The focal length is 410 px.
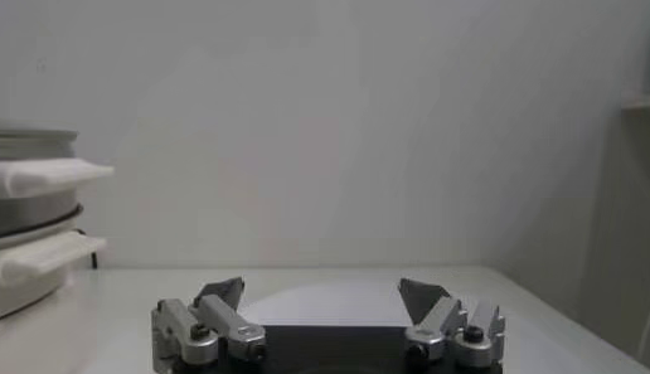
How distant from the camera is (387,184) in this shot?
2.275 ft

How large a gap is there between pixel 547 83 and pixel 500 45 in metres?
0.103

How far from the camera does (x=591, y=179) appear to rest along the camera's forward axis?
28.90 inches

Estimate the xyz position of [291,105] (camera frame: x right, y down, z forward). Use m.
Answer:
(-0.054, -0.130, 0.655)

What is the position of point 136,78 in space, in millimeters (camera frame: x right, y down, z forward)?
(-295, -169, 629)

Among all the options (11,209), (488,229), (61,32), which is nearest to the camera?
(11,209)

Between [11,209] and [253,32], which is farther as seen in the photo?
[253,32]

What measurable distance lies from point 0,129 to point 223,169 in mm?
398

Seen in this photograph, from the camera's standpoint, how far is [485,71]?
2.236 ft

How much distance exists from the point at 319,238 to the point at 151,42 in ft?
1.346

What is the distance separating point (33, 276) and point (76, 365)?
0.159 meters

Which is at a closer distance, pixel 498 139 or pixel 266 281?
pixel 266 281

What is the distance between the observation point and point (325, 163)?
67.6 centimetres

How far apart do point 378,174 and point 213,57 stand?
32.3cm

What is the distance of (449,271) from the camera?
70.1cm

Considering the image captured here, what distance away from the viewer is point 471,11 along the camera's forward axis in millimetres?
664

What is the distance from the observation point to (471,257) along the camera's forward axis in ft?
2.403

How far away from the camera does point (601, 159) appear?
73.0 centimetres

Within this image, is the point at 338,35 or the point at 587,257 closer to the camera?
the point at 338,35

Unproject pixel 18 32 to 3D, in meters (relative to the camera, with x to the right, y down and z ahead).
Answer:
(-0.475, -0.240, 0.609)

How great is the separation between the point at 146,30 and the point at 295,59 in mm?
234

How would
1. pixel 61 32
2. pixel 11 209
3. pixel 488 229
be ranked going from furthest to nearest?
pixel 488 229 > pixel 61 32 > pixel 11 209

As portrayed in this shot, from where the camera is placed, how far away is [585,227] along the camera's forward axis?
0.747m
